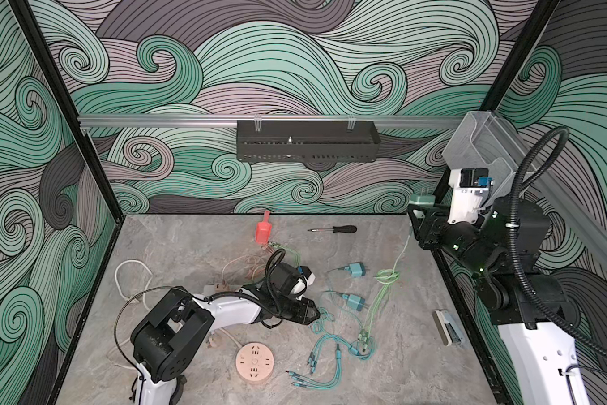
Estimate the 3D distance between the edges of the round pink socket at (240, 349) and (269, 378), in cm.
10.5
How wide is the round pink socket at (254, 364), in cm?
10.4
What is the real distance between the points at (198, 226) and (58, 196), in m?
0.452
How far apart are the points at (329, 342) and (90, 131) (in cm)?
96.1
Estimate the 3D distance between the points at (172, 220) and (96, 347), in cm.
50.9
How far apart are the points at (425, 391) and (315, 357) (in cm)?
28.6
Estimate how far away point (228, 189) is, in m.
1.180
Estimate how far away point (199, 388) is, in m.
0.841
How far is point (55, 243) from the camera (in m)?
0.904
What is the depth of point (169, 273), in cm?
107.8
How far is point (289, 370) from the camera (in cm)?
86.4
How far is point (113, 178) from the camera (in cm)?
115.2
